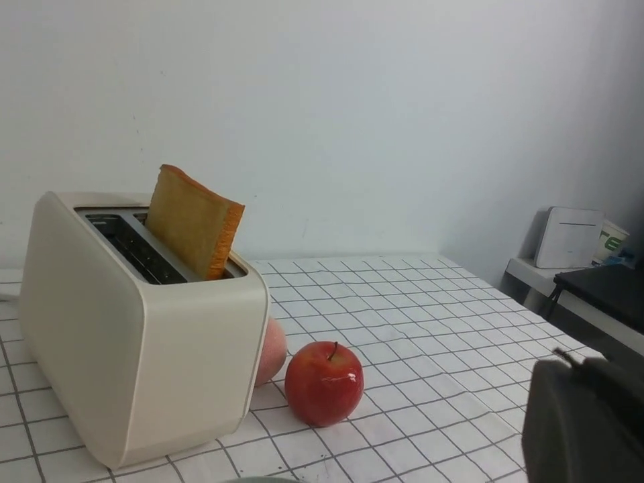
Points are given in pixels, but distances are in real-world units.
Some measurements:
Any idea how far the point at (520, 184) is from the point at (45, 274)? ~97.6 cm
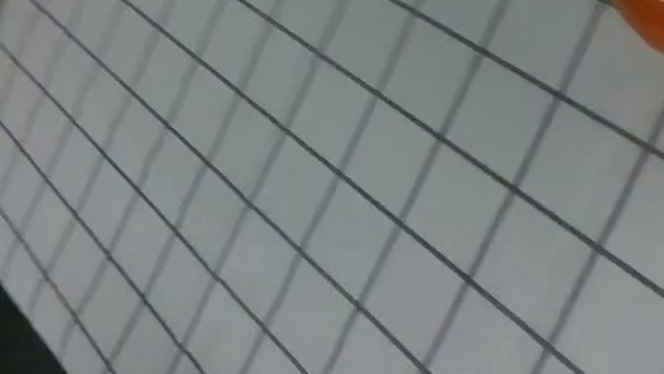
Any idea how far the point at (423, 325) is from the point at (627, 270)? ~10.0 cm
